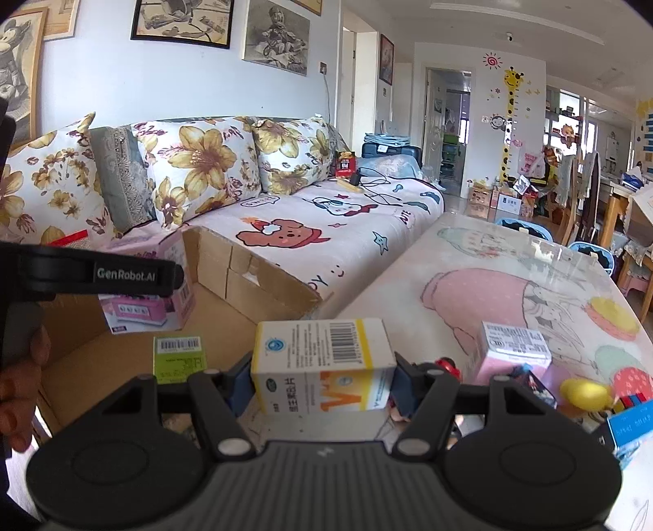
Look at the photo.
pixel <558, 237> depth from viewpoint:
202.0 cm
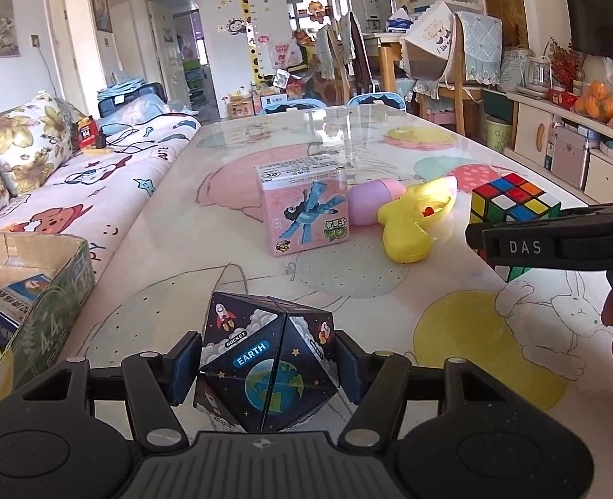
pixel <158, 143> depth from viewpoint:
113.8 cm
